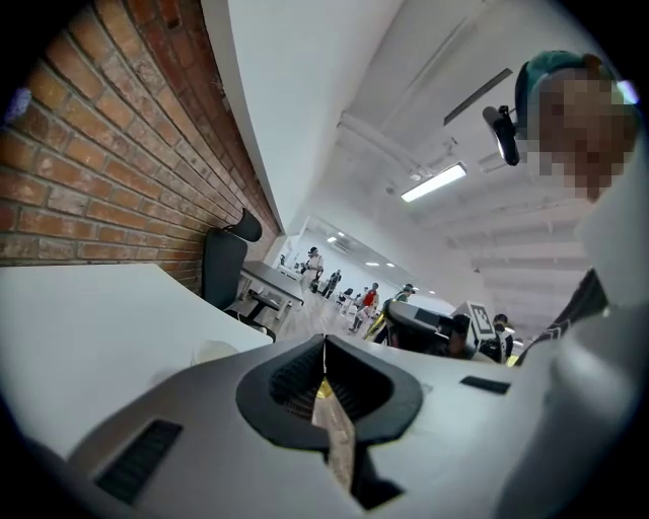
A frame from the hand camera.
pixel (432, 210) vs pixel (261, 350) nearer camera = pixel (261, 350)
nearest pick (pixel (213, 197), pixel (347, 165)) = pixel (213, 197)
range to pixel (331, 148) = 2.24 m
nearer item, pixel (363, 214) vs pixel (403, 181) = pixel (403, 181)
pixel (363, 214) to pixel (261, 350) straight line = 3.68 m
